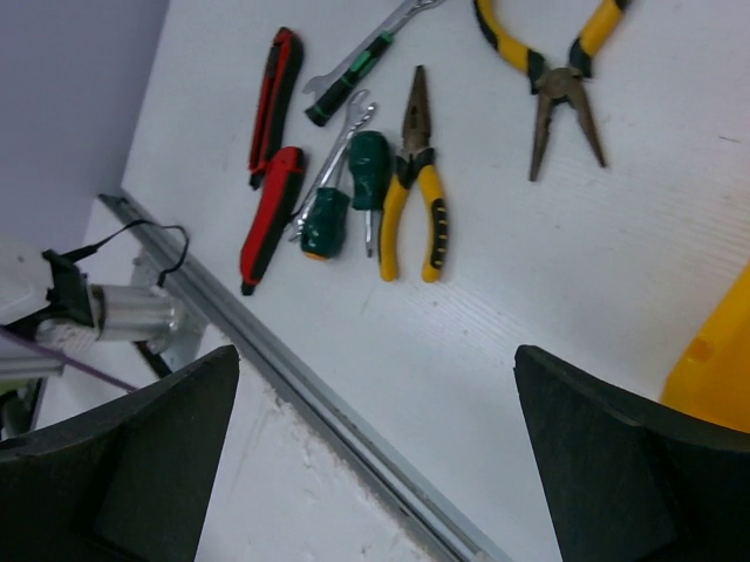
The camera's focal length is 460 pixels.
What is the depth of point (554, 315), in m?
0.279
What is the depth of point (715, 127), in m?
0.234
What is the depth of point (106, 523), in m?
0.077
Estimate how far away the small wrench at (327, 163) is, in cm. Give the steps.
Actual span ≈ 12.3 cm
Opposite edges: (293, 222), (362, 105)
Apparent span = √((362 − 293)² + (222 − 105)²) = 136 px
Distance = focal length × actual span ÷ apparent span = 460 × 12.3 ÷ 136 = 41.6 cm
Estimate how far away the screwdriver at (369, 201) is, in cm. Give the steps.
Actual span ≈ 9.6 cm
Opposite edges: (369, 131), (369, 256)
Apparent span = 256 − 131 = 125 px
Distance = focal length × actual span ÷ apparent span = 460 × 9.6 ÷ 125 = 35.3 cm
